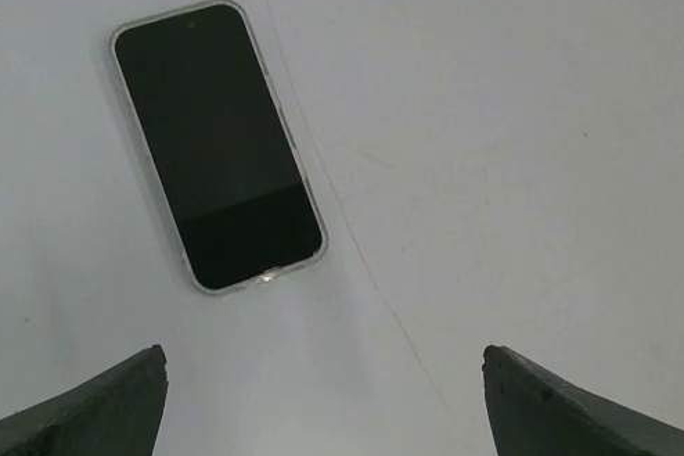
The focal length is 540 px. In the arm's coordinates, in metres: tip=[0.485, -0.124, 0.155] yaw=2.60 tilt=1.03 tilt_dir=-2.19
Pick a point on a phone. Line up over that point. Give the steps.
Phone: at (190, 64)
Going straight down, the gripper lands at: (295, 369)
Error right in the image ≈ -0.056 m
Error up in the image ≈ 0.159 m
Image right, in the arm's axes = (cos(yaw), sin(yaw)) = (cos(2.60), sin(2.60)) = (-0.857, 0.516)
Image up, in the arm's axes = (-sin(yaw), cos(yaw)) = (-0.516, -0.857)
Move = error right × image right + error up × image up = -0.056 × (-0.857, 0.516) + 0.159 × (-0.516, -0.857) = (-0.034, -0.165) m
Target = tip + move = (0.485, -0.124) + (-0.034, -0.165) = (0.451, -0.289) m
Distance to move = √((-0.034)² + (-0.165)²) = 0.168 m
Lined up before moving (within 0.02 m)? 0.168 ≥ 0.02, so no
